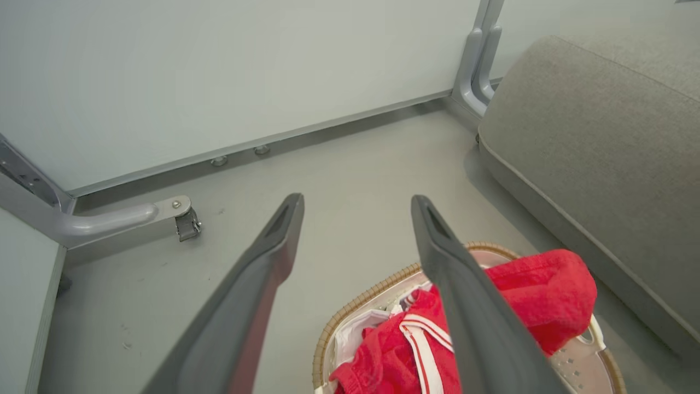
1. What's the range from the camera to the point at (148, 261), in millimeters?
about 459 mm
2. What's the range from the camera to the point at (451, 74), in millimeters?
about 678 mm
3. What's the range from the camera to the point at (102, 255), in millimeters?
about 460 mm
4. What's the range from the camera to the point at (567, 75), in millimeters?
about 359 mm
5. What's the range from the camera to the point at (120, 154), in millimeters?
about 463 mm
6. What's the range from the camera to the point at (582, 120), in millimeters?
about 347 mm
